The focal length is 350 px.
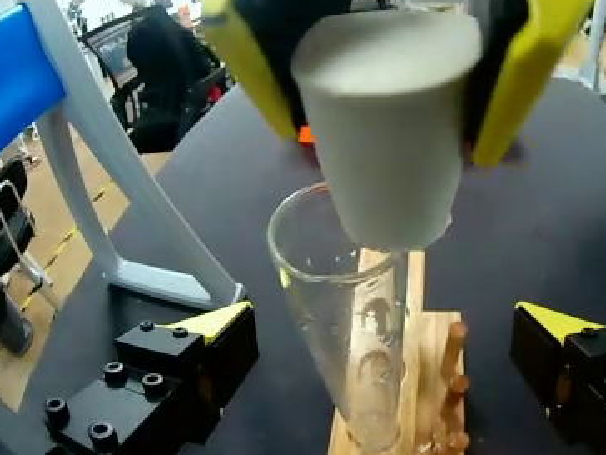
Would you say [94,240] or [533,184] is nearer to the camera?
[94,240]

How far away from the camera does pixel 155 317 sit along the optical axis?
1.000 ft

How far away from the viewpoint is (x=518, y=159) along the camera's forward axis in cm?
35.8

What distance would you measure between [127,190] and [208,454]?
0.616 ft

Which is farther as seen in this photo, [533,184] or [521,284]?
[533,184]

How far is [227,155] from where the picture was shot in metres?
0.475

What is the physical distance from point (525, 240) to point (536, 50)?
0.922 feet

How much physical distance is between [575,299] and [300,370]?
9.02 inches

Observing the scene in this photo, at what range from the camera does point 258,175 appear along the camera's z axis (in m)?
0.429

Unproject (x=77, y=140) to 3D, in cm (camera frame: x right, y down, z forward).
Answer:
(-209.7, -66.8, 267.4)

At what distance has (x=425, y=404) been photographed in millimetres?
198

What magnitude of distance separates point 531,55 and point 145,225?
425 mm

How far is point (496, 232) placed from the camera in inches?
11.63

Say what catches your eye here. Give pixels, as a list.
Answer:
- white stopper (390, 119)
- clear test tube (352, 320)

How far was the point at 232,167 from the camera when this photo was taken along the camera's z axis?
1.479 feet

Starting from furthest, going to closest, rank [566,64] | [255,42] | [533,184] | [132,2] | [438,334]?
[566,64], [132,2], [533,184], [438,334], [255,42]

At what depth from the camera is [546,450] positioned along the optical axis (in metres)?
0.158

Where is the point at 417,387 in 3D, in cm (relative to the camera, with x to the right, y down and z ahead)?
(6.9, 10.8, 20.8)
